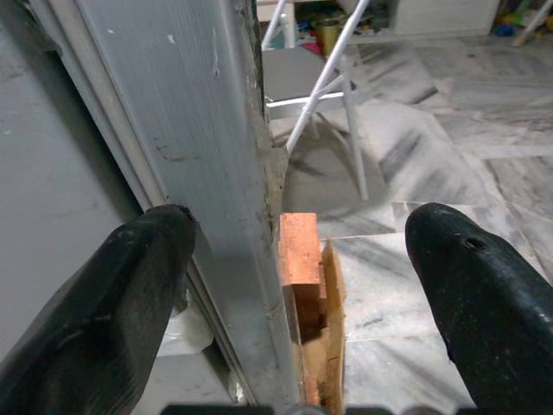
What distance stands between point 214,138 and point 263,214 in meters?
0.036

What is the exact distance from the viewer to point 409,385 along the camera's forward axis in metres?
0.786

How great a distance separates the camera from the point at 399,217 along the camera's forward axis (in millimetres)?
1058

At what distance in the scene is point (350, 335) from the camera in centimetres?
86.3

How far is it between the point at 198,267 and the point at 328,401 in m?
0.750

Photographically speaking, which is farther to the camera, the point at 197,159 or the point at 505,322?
the point at 197,159

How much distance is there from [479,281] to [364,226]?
1003 mm

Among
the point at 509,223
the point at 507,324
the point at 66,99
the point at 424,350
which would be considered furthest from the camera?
the point at 509,223

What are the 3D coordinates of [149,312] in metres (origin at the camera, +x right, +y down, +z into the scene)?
(-0.026, 0.022, 0.073)

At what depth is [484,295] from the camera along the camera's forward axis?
67mm

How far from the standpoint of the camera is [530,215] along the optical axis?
3.382 ft

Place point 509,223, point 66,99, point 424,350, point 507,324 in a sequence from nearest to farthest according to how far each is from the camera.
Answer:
point 507,324 < point 66,99 < point 424,350 < point 509,223

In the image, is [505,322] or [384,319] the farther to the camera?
[384,319]

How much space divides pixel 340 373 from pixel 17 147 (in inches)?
30.92

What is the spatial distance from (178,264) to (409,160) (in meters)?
1.252

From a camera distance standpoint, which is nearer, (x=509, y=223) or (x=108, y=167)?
(x=108, y=167)

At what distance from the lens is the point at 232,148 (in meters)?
0.098

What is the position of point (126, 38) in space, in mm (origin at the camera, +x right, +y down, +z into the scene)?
(-32, -36, 75)

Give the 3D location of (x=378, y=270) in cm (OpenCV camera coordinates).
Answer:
(27.5, 17.2, 95.7)

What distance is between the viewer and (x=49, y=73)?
8.1 cm

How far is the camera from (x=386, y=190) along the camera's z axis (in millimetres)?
1133

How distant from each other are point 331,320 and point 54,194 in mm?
818

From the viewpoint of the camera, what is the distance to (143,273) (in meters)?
0.069
